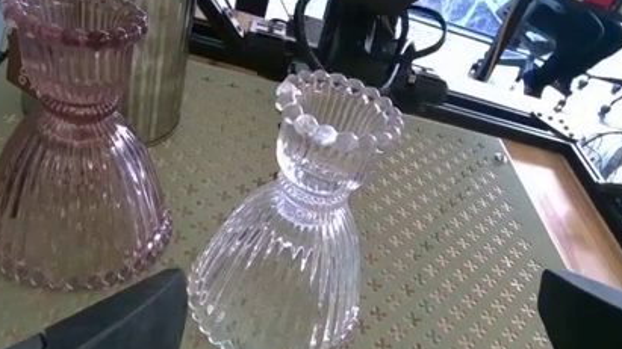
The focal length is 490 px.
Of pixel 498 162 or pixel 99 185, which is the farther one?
pixel 498 162

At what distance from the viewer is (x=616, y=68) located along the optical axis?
3.484 metres

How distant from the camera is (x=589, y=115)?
3070mm

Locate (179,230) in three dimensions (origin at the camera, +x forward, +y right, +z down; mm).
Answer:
(219, -58, 25)

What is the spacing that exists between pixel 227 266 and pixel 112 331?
100 millimetres

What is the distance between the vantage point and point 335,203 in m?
0.156

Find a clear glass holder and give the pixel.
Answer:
[294,218]

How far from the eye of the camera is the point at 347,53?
378 millimetres

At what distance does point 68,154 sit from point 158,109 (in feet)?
0.271

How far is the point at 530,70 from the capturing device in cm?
278.9

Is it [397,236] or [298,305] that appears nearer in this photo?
[298,305]

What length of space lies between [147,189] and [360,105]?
9.1 cm

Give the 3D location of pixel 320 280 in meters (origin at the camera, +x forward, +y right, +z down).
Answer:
(0.171, 0.003, 0.037)

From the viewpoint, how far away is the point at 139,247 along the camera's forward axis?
0.192 m

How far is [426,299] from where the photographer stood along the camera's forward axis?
0.218 meters

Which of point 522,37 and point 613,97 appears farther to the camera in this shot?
point 613,97

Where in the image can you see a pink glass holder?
[68, 157]

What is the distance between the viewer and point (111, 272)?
7.41 inches

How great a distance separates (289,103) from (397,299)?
0.380 feet
